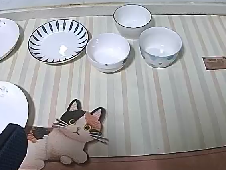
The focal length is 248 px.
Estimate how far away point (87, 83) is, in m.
0.64
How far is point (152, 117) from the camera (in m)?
0.58
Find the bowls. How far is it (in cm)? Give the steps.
Position in the image: (160, 47)
Edge pixels: (139, 47), (182, 47)
Size in the image = 182 - 139 = 43 px
Physical size ≈ 12.5 cm
Distance = focal length * physical size / size in the image = 248 * 12.5 / 43 = 72.1 cm
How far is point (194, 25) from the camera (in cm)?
81.3
